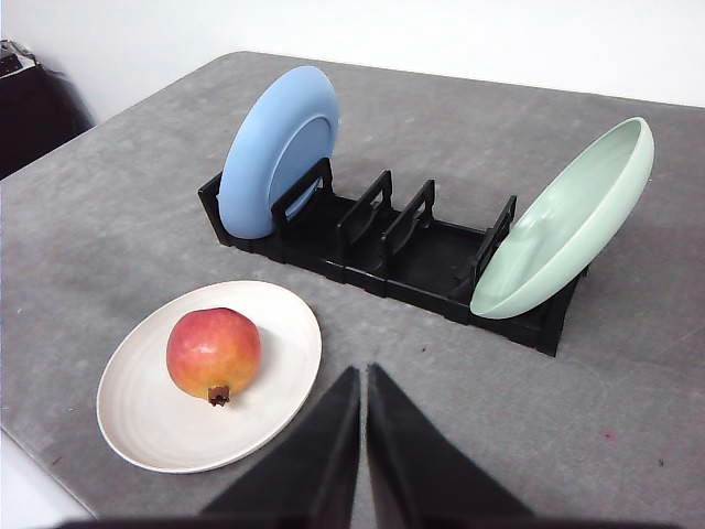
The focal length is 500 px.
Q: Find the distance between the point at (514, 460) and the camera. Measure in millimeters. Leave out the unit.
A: 372
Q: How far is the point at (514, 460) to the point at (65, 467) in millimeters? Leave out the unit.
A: 364
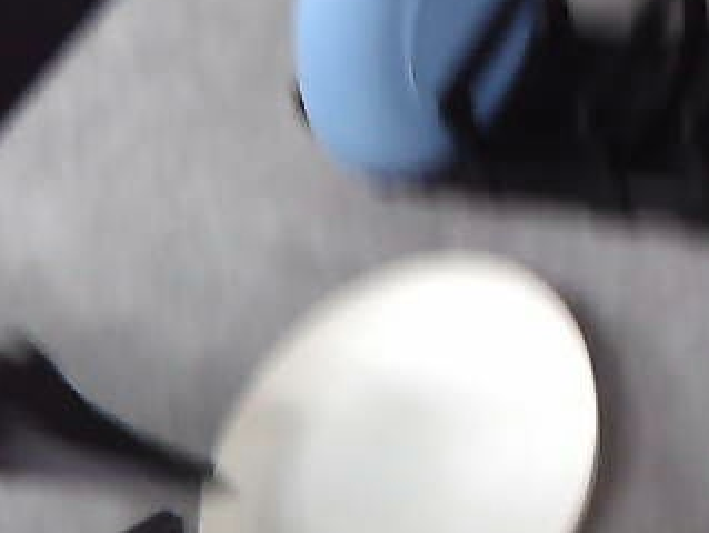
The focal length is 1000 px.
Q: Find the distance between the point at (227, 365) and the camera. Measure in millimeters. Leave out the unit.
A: 568
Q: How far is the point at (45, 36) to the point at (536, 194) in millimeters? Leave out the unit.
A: 1439
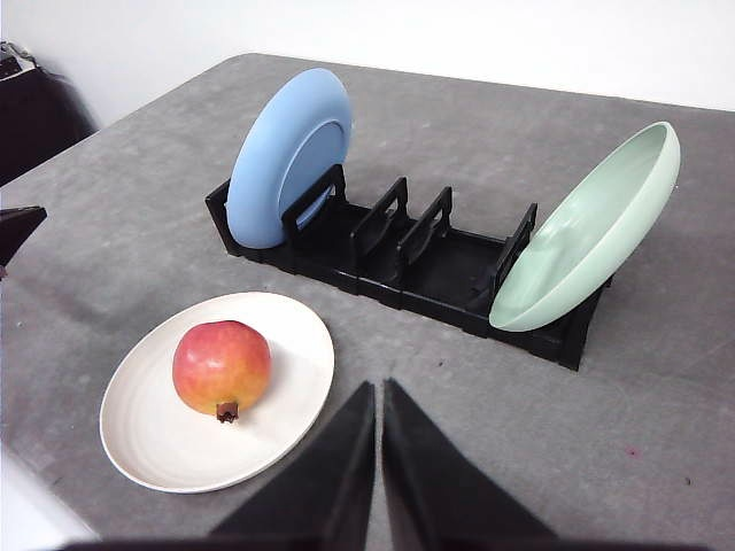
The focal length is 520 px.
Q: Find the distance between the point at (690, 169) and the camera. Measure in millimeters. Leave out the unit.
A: 599
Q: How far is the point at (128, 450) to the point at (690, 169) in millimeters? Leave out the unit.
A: 642
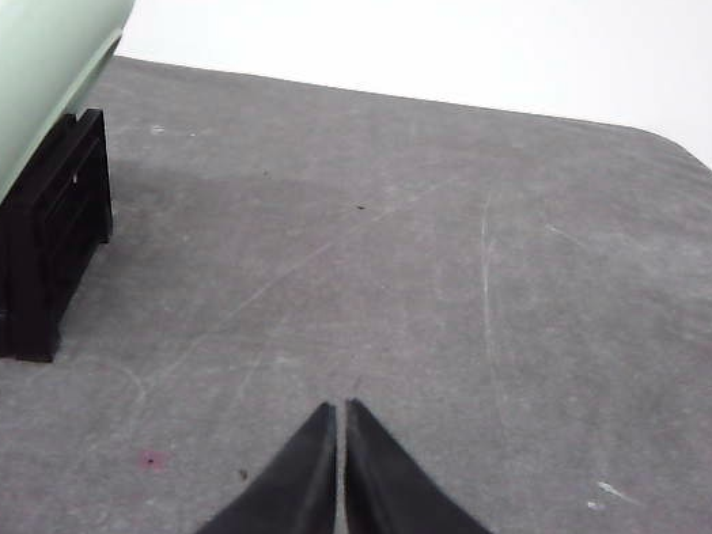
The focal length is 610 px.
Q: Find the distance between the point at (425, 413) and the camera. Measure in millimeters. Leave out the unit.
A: 286
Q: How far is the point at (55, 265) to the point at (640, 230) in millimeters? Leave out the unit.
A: 417
